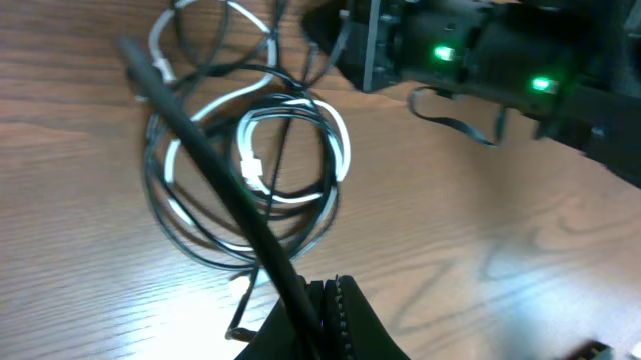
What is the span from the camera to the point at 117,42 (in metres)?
0.232

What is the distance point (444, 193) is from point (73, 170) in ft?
1.112

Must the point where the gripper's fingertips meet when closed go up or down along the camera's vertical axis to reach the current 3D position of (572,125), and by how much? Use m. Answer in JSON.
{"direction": "up", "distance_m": 0.061}

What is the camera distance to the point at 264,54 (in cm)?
27.9

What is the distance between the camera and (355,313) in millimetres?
70

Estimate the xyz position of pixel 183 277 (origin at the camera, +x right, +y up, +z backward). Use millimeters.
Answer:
(-107, -75, -249)

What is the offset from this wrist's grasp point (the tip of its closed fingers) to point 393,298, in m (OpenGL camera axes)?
(0.073, -0.087, -0.237)

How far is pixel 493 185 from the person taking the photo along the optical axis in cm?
39.9

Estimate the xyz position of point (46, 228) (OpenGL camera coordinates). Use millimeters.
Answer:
(-183, -32, -213)

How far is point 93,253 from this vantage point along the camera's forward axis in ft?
0.735

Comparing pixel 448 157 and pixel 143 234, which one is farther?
pixel 448 157

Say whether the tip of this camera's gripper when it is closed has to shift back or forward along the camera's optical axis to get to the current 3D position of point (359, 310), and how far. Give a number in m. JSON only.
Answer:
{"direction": "back", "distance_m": 0.024}

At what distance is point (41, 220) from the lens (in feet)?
0.696

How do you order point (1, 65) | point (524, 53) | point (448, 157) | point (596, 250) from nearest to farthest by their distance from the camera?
point (524, 53) < point (1, 65) < point (448, 157) < point (596, 250)

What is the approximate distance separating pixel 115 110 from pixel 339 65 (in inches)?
6.67

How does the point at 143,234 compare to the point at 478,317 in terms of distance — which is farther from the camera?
the point at 478,317

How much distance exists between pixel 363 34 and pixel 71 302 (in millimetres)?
270

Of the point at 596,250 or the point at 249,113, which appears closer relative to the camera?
the point at 249,113

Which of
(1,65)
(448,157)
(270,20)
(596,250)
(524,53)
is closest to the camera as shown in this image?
(524,53)

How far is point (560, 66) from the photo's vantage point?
165 mm

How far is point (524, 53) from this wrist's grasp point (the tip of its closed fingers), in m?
0.169

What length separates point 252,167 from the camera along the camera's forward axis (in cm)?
27.3

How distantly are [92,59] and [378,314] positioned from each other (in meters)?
0.323

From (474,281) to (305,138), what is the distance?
0.265 metres

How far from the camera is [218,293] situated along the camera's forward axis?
259mm

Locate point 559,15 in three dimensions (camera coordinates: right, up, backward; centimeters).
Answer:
(12.4, 8.6, -16.8)

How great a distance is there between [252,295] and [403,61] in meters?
0.217
